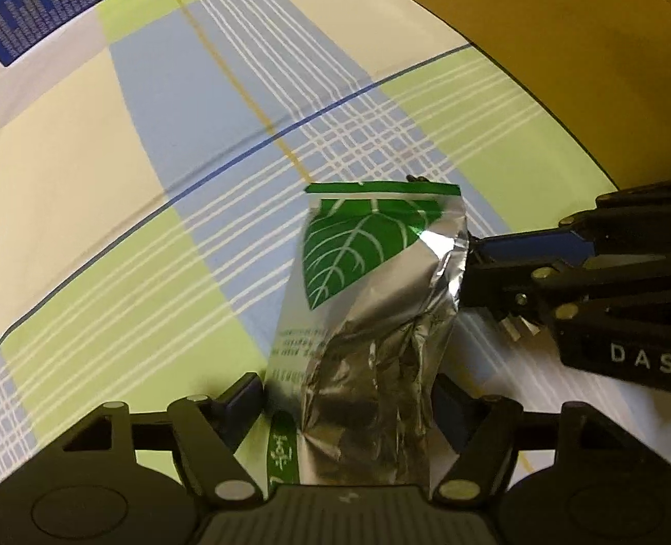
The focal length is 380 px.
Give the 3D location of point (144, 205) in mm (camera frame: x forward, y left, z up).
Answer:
(192, 105, 38)

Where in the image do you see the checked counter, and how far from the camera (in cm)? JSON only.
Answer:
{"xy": [101, 219], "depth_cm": 18.9}

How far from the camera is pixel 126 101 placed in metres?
0.214

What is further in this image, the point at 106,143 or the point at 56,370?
the point at 106,143

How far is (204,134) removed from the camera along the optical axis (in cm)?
20.6

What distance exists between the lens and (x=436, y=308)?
132 millimetres

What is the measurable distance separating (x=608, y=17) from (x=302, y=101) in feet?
0.625

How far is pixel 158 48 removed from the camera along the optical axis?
229 millimetres

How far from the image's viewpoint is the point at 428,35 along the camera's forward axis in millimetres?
240

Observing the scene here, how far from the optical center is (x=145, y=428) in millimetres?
86

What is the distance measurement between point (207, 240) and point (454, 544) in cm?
17.5

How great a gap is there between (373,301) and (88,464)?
3.87 inches

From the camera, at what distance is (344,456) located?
0.377ft

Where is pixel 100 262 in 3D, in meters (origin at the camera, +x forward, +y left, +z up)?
(0.182, 0.128, 0.007)

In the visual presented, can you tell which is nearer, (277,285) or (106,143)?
(277,285)

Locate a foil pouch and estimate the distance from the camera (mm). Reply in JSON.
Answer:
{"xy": [374, 291], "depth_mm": 130}

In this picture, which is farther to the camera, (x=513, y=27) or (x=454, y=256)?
(x=513, y=27)

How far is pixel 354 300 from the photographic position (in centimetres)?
13.0
